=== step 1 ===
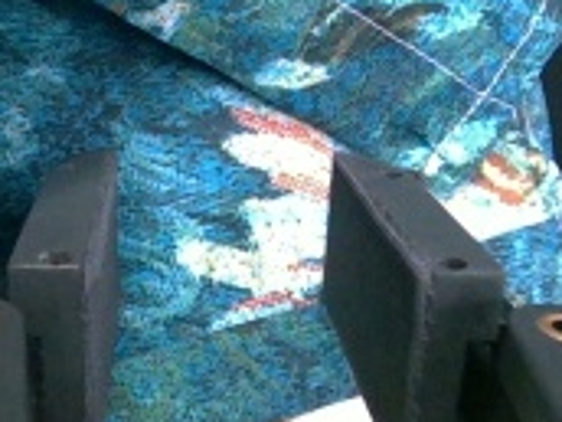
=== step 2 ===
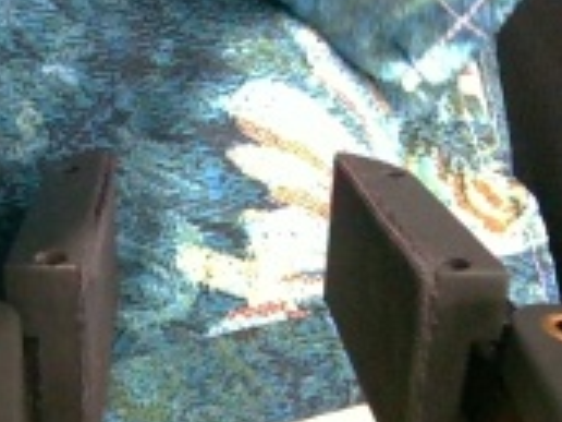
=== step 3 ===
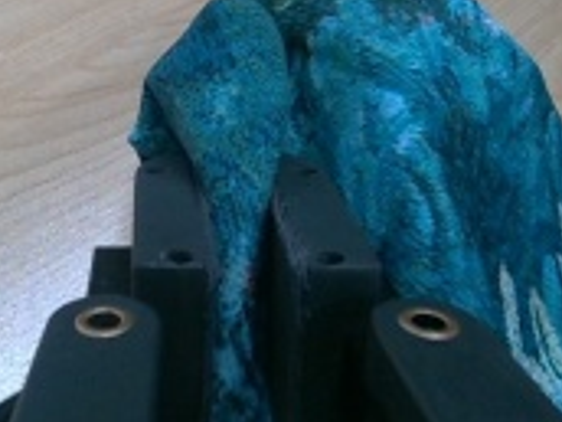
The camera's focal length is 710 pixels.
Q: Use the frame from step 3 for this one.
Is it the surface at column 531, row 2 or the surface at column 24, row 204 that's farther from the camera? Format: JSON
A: {"estimate": "surface at column 531, row 2"}
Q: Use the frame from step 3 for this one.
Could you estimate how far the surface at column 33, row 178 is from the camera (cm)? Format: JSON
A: {"estimate_cm": 17.1}
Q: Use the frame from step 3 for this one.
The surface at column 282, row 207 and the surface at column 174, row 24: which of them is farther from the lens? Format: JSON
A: {"estimate": "surface at column 174, row 24"}
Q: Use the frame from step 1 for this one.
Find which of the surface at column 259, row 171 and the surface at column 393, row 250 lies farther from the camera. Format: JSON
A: {"estimate": "surface at column 259, row 171"}
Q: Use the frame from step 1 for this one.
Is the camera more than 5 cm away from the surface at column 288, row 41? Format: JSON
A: {"estimate": true}
